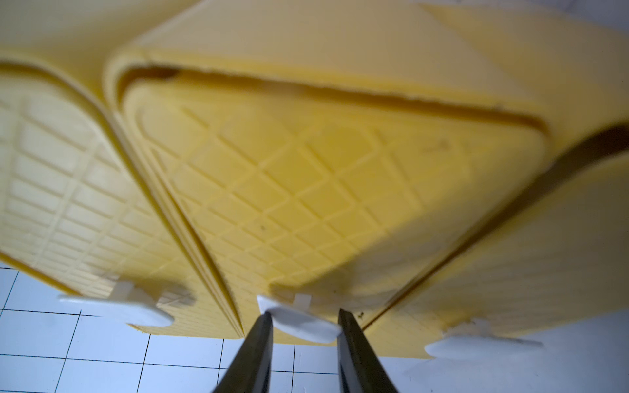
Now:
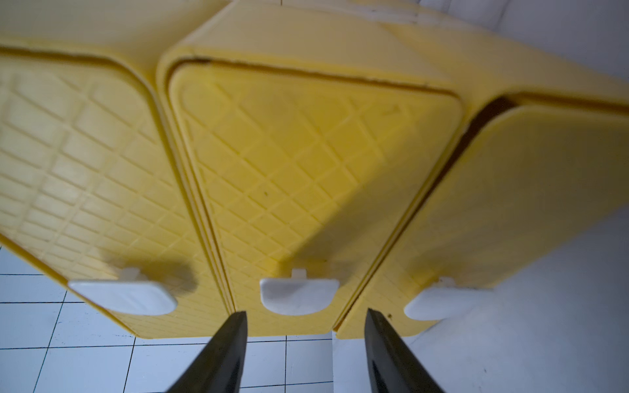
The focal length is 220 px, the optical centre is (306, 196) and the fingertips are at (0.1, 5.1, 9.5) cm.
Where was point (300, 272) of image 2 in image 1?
[305, 298]
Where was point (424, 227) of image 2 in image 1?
[463, 272]
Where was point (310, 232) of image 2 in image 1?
[317, 266]
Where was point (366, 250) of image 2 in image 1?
[383, 287]
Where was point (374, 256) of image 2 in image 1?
[392, 294]
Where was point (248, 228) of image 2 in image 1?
[246, 255]
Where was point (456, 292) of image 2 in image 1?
[495, 342]
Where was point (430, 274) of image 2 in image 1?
[461, 315]
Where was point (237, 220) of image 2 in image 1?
[232, 248]
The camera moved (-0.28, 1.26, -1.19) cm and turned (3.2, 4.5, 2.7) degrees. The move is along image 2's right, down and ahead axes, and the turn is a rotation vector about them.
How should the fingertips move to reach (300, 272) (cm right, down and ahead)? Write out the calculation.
Match in image 1: (305, 298)
Lens distortion: small
Without the rotation = (305, 298) rotated by (-3.2, -4.5, -2.7) degrees = (293, 314)
Shift in y = 314 − 272 = 42 px
Pixels from centre = 314 − 196 = 118 px
Depth = (focal length × move down − pixels from centre × move ahead) / shift = (220 × 1.26 − 118 × (-1.19)) / 42 = (277.2 − (-140.42)) / 42 = 417.62 / 42 = 9.9 cm
Right of the camera ≈ -0.3 cm
Down from the camera ≈ 3.2 cm
From the fingertips = (right, down, depth) − fingertips = (-0.3, 3.2, 9.9) − (0.1, 5.1, 9.5) = (-0.4, -1.9, 0.4) cm
Between the fingers? maybe
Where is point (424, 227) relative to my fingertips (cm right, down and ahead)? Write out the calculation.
Match in image 1: (463, 272)
Lens distortion: small
Without the rotation = (463, 272) rotated by (-3.2, -4.5, -2.7) degrees = (444, 275)
Shift in y = 275 − 227 = 48 px
Pixels from centre = 275 − 196 = 79 px
Depth = (focal length × move down − pixels from centre × move ahead) / shift = (220 × 1.26 − 79 × (-1.19)) / 48 = (277.2 − (-94.01)) / 48 = 371.21 / 48 = 7.7 cm
Right of the camera = (x − centre x) × depth / focal length = (424 − 306) × 7.7 / 220 = 4.1 cm
Down from the camera = (y − centre y) × depth / focal length = (227 − 196) × 7.7 / 220 = 1.1 cm
From the fingertips = (right, down, depth) − fingertips = (4.1, 1.1, 7.7) − (0.1, 5.1, 9.5) = (4.0, -4.0, -1.8) cm
Between the fingers? no
